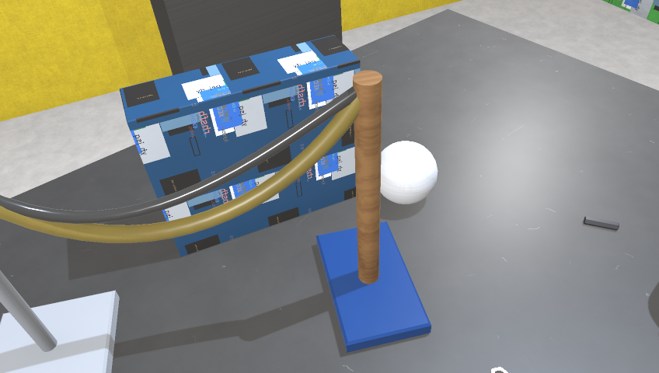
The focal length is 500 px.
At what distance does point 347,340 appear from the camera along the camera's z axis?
0.406 meters

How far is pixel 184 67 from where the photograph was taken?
1.885m

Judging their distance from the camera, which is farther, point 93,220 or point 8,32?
point 8,32

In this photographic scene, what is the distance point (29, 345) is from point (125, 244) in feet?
0.425

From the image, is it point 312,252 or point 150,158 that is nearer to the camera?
point 150,158

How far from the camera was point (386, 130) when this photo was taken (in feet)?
2.091

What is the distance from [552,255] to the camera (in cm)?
47.7

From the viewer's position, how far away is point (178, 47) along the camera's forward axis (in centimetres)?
182.9

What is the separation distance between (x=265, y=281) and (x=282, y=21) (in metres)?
1.761

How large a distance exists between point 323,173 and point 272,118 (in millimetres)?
93

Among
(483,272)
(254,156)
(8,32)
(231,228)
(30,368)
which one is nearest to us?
(254,156)

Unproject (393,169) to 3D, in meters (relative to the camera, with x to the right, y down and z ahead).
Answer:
(0.064, -0.017, 0.497)

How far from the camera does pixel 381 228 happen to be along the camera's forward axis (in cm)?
49.4

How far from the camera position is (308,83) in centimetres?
43.5

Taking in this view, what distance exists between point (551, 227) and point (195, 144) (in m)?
0.355

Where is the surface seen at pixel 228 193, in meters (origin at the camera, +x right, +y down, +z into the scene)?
(-0.096, 0.006, 0.474)

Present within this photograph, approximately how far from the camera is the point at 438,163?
0.585 m
